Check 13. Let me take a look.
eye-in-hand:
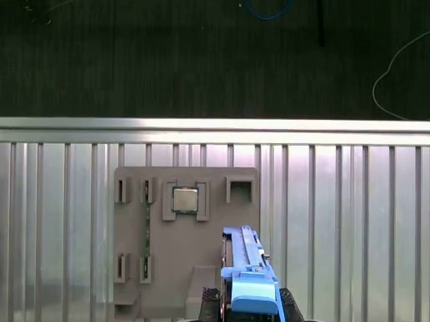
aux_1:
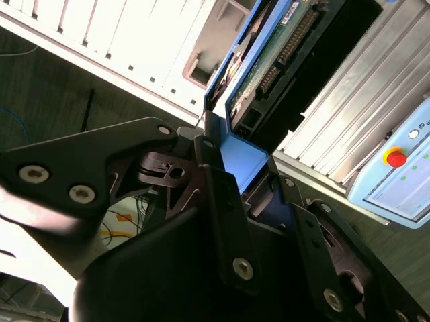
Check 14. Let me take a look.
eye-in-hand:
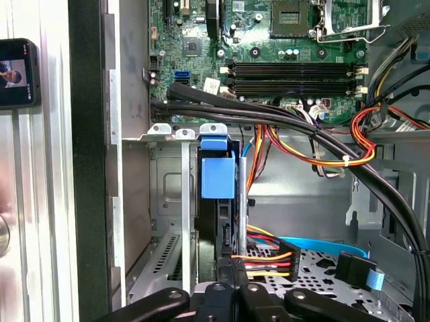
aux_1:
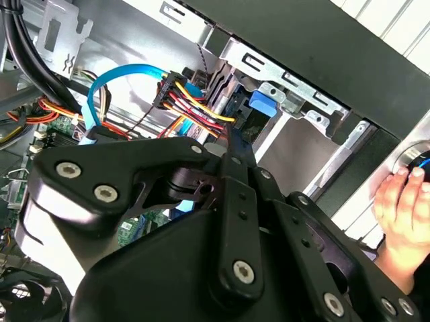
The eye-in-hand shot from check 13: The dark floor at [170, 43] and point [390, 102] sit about 0.91 m from each other.
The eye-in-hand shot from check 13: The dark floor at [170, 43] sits 1.31 m from the camera.
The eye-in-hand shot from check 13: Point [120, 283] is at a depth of 0.47 m.
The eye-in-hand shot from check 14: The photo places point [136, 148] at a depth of 0.27 m.
